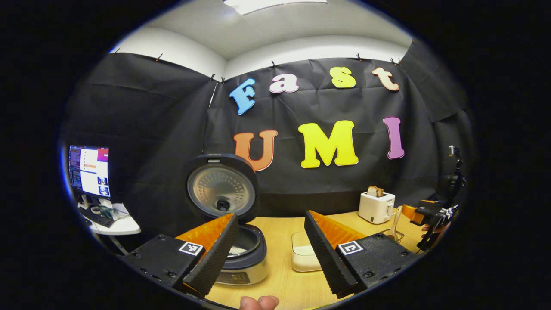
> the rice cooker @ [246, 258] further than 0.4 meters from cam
No.
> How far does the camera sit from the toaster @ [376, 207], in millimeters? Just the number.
446
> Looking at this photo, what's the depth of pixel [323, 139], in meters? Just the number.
0.725
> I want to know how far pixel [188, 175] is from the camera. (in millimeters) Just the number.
293
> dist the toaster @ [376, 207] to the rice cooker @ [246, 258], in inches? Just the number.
22.6
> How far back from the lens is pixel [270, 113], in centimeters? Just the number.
89.7
